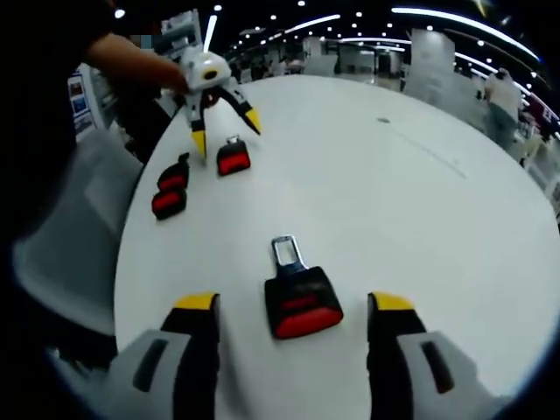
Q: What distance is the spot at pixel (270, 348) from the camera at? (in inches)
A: The depth is 4.4 inches.
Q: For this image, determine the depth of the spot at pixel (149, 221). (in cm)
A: It's 22.4 centimeters away.
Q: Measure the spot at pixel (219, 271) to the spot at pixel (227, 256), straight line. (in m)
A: 0.017 meters
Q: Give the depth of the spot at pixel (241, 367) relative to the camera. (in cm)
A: Close to 10.0 centimeters.
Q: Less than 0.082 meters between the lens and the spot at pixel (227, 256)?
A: No.
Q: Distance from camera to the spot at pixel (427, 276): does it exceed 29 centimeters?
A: No.
